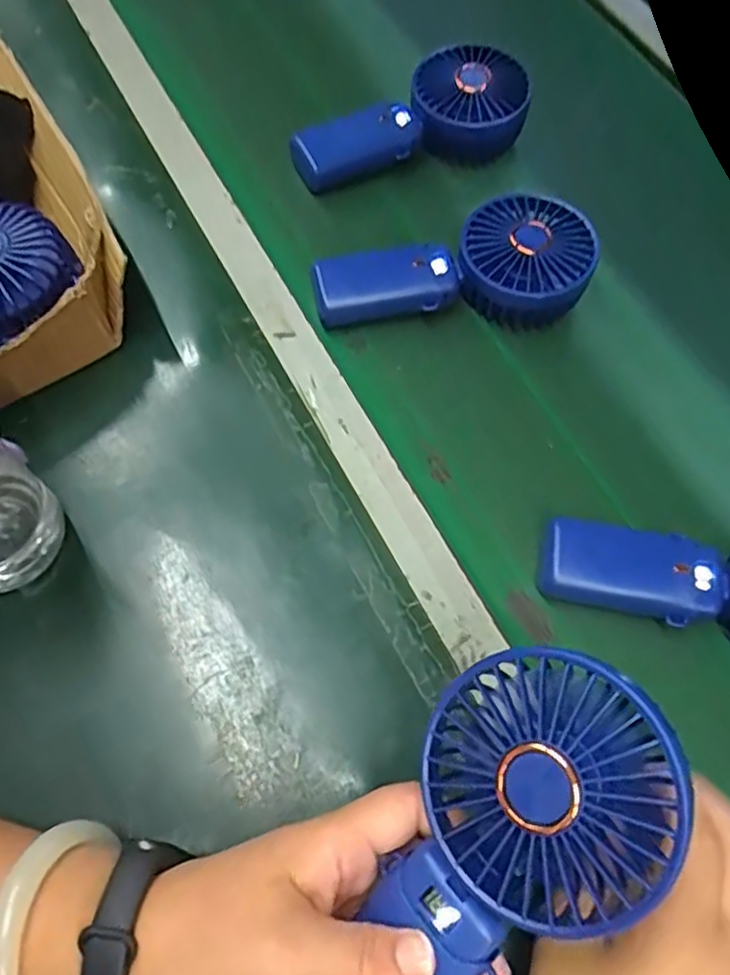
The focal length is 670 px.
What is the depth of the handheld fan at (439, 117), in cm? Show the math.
Opposite edges: (289, 140), (530, 94)
Real size ≈ 18.2 cm
Apparent size = √((530 - 289)² + (140 - 94)²) = 245 px
Depth = focal length · real size / apparent size = 670 · 18.2 / 245 = 49.8 cm
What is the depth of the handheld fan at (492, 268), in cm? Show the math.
Opposite edges: (313, 264), (599, 261)
Real size ≈ 18.9 cm
Apparent size = √((599 - 313)² + (264 - 261)²) = 286 px
Depth = focal length · real size / apparent size = 670 · 18.9 / 286 = 44.3 cm
